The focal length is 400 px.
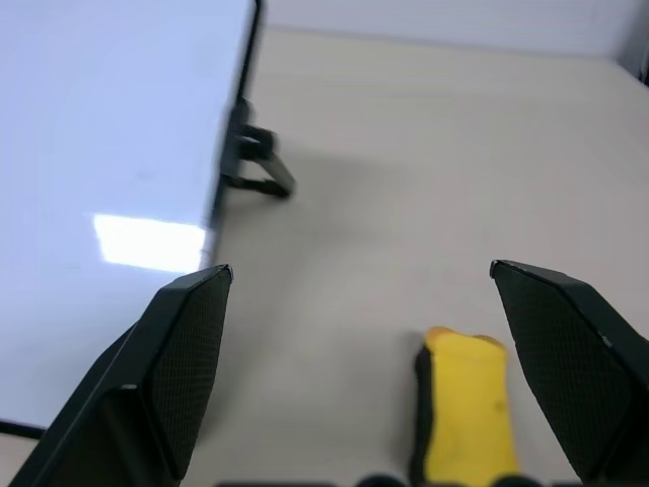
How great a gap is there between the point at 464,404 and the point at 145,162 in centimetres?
18.0

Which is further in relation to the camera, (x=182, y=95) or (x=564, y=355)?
(x=182, y=95)

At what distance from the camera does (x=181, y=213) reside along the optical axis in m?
0.176

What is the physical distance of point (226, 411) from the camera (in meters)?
0.182

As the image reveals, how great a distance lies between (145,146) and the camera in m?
0.180

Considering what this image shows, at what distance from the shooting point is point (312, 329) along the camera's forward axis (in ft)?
0.716

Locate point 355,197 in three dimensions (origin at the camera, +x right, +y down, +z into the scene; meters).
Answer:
(0.026, -0.033, 0.290)

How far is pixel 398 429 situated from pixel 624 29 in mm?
562

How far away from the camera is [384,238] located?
26.1cm

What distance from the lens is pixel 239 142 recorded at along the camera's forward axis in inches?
6.87

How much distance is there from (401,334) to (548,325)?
143 mm

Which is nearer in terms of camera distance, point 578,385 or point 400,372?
point 578,385

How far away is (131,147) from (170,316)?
0.137 m

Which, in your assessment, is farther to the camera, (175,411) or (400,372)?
(400,372)

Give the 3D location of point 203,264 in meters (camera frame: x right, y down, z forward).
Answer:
(-0.050, 0.009, 0.172)

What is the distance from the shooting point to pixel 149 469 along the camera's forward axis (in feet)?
0.219

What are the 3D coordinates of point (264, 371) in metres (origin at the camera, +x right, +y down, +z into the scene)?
(-0.027, 0.064, 0.199)

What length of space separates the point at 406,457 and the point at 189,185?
6.12 inches

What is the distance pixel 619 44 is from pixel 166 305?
2.073 ft

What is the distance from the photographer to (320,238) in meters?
0.257

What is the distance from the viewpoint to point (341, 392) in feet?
0.646
